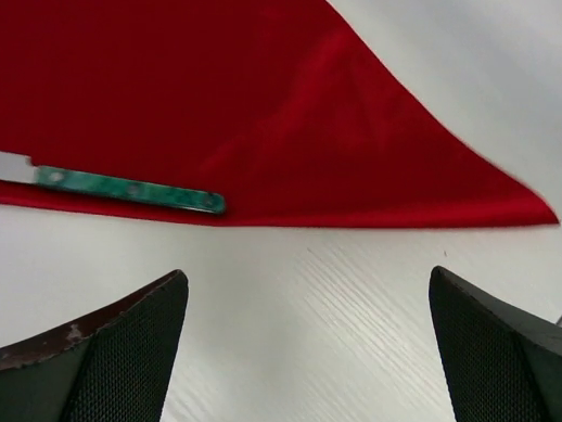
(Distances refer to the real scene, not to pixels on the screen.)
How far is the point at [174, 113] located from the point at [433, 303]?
approximately 21.9 centimeters
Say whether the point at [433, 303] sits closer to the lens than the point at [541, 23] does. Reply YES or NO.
YES
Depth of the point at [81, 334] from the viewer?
approximately 9.4 centimeters
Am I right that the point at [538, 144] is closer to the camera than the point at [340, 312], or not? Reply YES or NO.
NO
